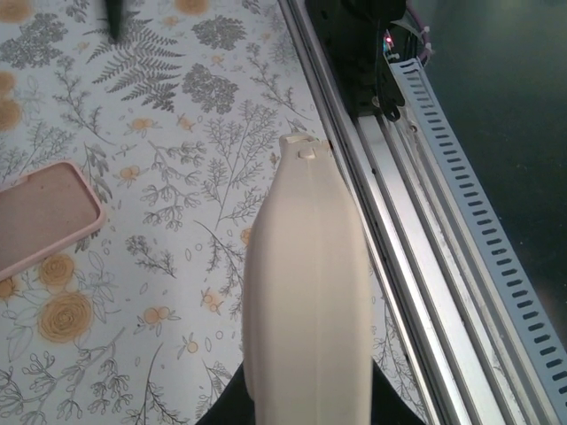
- How far into the scene is the point at (234, 27), counting from the camera? (Unit: cm) Answer in JSON.
- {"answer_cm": 47.1}
- Tell me how far it is between the point at (412, 92) and the point at (34, 347). (Unit: cm) Answer in JSON.
- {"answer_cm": 45.5}
- Any idea how far the point at (89, 140) is from the point at (234, 27)? (Unit: cm) Answer in JSON.
- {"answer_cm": 22.2}
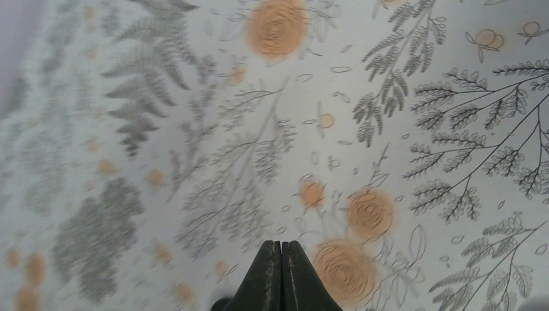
- How far into the scene is the point at (418, 72), counting from the camera? (Unit: cm) Answer in JSON.
- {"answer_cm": 16.7}
- Tell me how far it is between the point at (1, 151) and the point at (526, 150). (Unit: cm) Answer in JSON.
- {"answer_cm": 47.0}
- Any idea how far the point at (105, 76) is from the point at (19, 98)? (Unit: cm) Answer in JSON.
- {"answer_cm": 13.0}
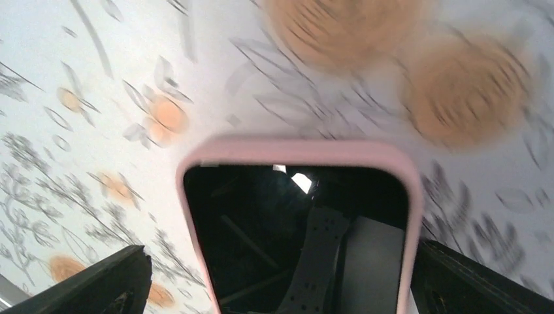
- How far into the scene is the point at (165, 65), counting from the camera? (Unit: cm) Answer in JSON.
- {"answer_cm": 8.8}
- Tell me how far it is between the point at (37, 172) and the point at (334, 75). (Unit: cm) Answer in JSON.
- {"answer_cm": 14.1}
- Any idea how far the point at (26, 34) is from the point at (345, 254)? (Unit: cm) Answer in JSON.
- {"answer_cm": 13.4}
